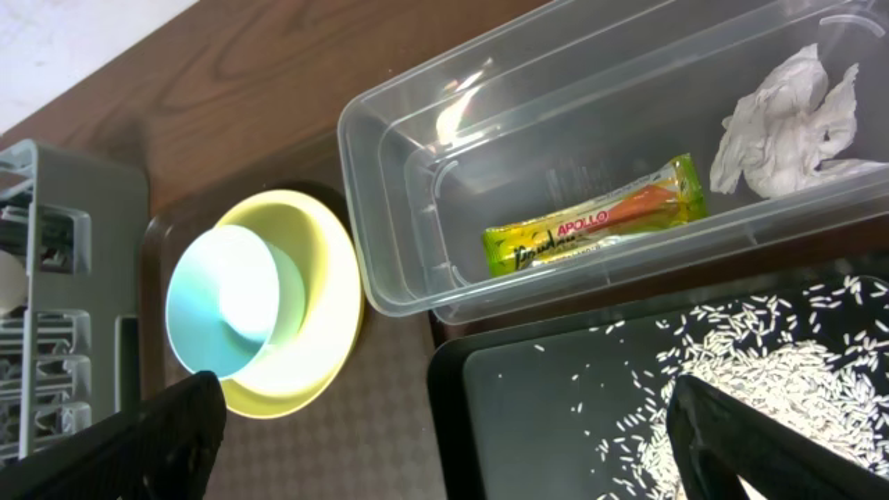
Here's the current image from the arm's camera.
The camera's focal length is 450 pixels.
### Out of the black tray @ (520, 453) and the light blue bowl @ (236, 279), which is closer to the end effector?
the black tray

